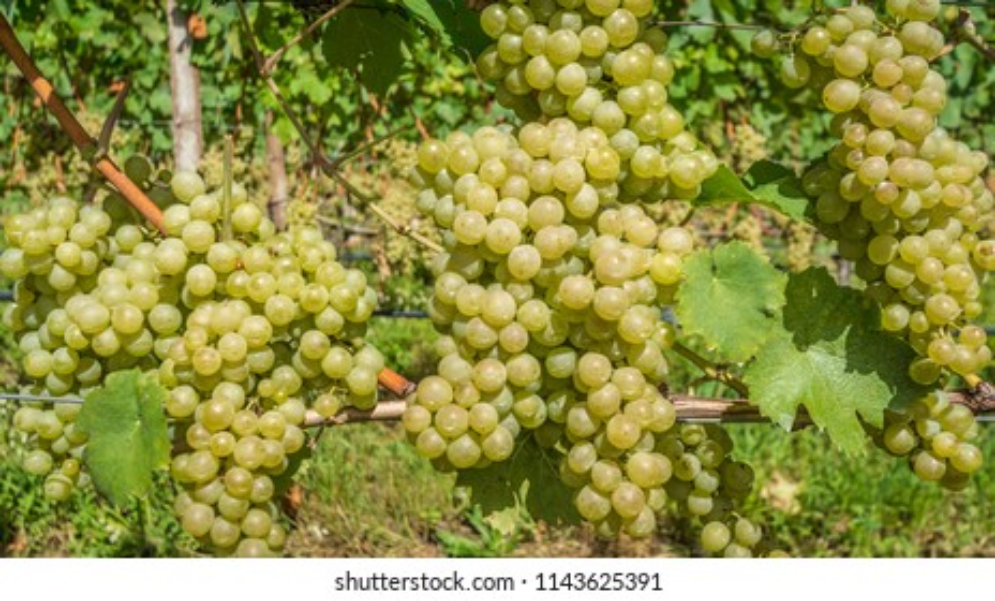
How wide should I open the fingers to get around the grape leaf @ (830, 363)? Use millimeters. Roughly is fine. Tell me briefly. Answer: Something like 74 mm.
The bunch of green grapes @ (936, 441) — how wide is it in reality? Use millimeters. Roughly is fine. Tell me briefly. Answer: It's about 49 mm across.
Can you tell how far the grape leaf @ (830, 363) is from the camera? Use millimeters. Roughly is fine. Tell me briefly. Answer: Roughly 784 mm from the viewpoint.
Work out how far the bunch of green grapes @ (936, 441) is from the camera's viewpoint. Use millimeters. Roughly is fine. Tell me briefly. Answer: About 785 mm from the camera.
